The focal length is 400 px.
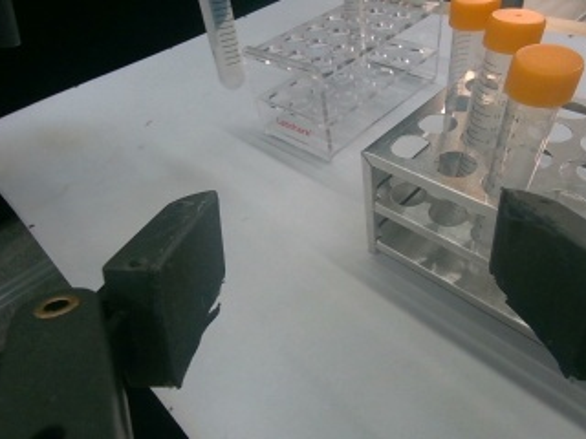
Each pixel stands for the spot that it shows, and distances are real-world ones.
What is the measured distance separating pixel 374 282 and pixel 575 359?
152 millimetres

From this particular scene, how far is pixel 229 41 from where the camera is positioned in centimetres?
22.6

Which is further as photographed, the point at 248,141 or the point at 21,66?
the point at 21,66

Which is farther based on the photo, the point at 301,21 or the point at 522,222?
the point at 301,21

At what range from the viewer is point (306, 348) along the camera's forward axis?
0.662 ft

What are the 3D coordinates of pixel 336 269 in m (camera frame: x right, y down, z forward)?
(0.026, 0.030, 0.233)

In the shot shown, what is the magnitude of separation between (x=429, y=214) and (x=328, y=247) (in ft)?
0.237

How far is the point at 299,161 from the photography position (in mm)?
314

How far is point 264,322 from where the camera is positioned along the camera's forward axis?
0.711 feet

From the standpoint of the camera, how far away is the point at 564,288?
0.238 feet

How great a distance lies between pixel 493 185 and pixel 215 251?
113mm

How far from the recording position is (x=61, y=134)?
0.405 m

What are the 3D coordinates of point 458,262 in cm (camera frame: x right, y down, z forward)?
(8.7, 2.3, 20.1)

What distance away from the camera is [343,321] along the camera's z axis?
208 mm

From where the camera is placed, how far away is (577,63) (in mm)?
111

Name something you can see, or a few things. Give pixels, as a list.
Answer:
- metal rack (418, 196)

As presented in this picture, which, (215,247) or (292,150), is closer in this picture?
(215,247)

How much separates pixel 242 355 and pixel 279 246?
0.241 feet
